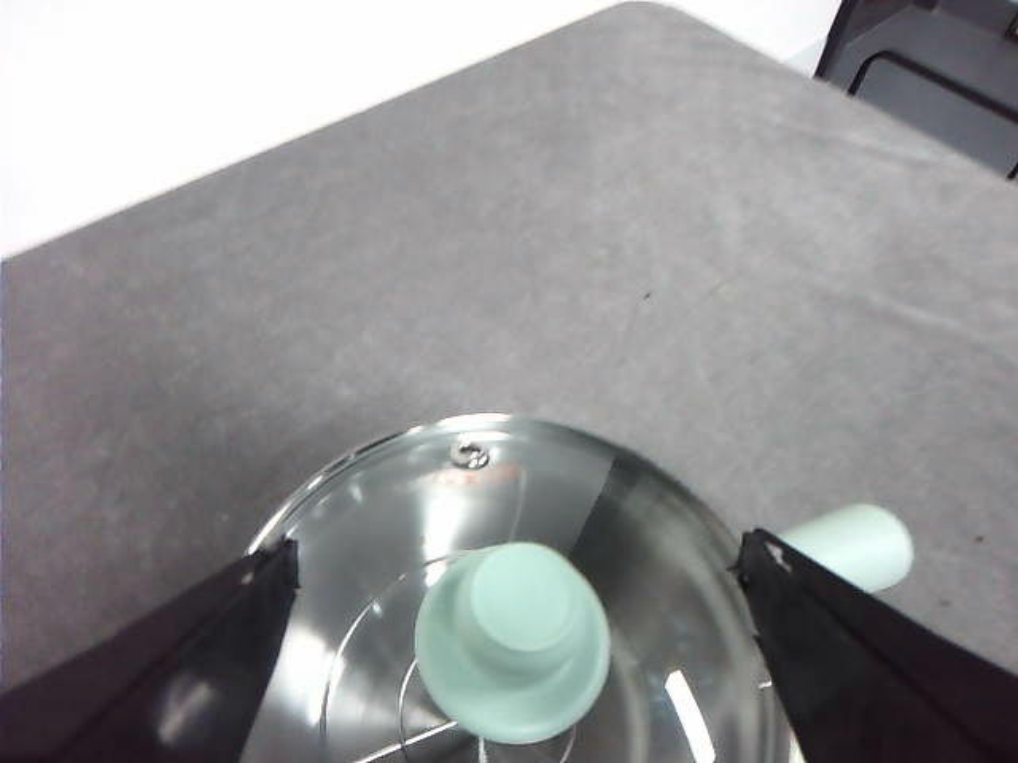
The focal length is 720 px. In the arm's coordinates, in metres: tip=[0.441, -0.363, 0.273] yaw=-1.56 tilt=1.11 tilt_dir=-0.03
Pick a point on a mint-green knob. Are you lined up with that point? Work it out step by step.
Mint-green knob: at (512, 641)
Where the gripper would land if lowered vertically: (508, 689)
Error right in the image: about 0.000 m
Error up in the image: about 0.007 m
Image right, in the arm's axes = (cos(yaw), sin(yaw)) = (cos(-1.56), sin(-1.56)) = (0.011, -1.000)
Image up, in the arm's axes = (-sin(yaw), cos(yaw)) = (1.000, 0.011)
Move = error right * image right + error up * image up = 0.000 * (0.011, -1.000) + 0.007 * (1.000, 0.011) = (0.007, 0.000) m
Target = tip + move = (0.441, -0.363) + (0.007, 0.000) = (0.448, -0.363) m
Length of the move = sqrt(0.007^2 + 0.000^2) = 0.007 m
Lined up (within 0.02 m)? 0.007 < 0.02, so yes
